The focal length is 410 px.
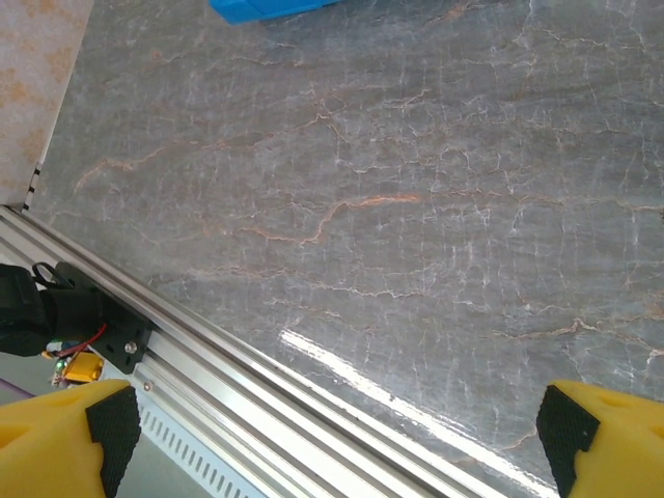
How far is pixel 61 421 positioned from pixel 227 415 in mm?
382

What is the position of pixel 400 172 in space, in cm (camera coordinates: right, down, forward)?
(5.8, -6.5, 36.1)

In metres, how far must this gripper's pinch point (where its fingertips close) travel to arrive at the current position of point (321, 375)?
0.295

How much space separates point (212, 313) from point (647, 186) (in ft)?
1.322

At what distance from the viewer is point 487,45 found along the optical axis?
0.339 m

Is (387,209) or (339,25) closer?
(387,209)

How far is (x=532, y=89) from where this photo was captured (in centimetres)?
32.0

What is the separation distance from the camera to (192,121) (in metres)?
0.479

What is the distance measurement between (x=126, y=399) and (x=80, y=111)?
2.070 feet

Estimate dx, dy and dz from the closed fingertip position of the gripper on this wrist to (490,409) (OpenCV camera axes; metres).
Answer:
(0.118, 0.091, 0.218)

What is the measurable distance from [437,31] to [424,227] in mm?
177

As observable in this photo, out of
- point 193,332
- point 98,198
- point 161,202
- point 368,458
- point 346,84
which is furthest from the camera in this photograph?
point 98,198

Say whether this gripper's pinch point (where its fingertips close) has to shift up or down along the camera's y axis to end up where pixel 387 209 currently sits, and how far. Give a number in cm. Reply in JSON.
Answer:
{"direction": "up", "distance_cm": 6.8}

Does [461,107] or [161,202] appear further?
[161,202]

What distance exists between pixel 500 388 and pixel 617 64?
257mm

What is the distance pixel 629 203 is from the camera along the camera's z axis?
0.935ft

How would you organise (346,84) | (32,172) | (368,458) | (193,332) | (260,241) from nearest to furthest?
(368,458), (346,84), (260,241), (193,332), (32,172)

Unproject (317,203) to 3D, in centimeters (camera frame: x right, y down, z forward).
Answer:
(-1.8, -4.1, 39.5)

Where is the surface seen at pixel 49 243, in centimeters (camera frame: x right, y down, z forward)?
(-41.6, -0.3, 58.2)

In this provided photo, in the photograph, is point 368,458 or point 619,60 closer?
point 619,60

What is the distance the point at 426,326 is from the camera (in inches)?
13.32

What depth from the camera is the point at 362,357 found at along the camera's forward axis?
0.360m

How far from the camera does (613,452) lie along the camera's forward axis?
70mm

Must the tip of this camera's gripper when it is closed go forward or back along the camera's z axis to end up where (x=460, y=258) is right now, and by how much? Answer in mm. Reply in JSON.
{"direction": "forward", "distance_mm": 239}

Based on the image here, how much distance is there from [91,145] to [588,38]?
0.591 meters

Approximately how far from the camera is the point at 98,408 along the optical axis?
0.079m

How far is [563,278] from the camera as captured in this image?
298 millimetres
